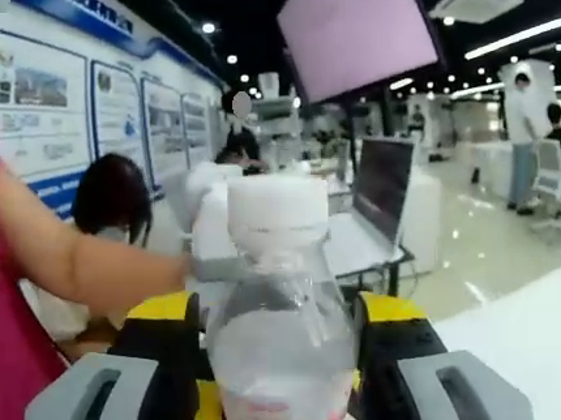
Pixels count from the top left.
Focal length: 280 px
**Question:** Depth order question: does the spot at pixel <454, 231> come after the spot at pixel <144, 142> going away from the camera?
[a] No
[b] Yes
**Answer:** [b] Yes

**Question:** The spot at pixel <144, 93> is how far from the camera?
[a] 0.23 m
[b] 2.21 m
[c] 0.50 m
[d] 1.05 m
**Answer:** [b] 2.21 m

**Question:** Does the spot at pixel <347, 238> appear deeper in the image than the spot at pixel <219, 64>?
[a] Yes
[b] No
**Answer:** [b] No

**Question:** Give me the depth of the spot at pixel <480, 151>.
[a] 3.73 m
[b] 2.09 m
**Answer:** [a] 3.73 m

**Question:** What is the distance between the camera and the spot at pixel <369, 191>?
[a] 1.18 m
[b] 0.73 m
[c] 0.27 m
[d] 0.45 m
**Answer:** [b] 0.73 m

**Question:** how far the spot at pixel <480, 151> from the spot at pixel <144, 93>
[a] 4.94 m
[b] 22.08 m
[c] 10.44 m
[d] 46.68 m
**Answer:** [a] 4.94 m

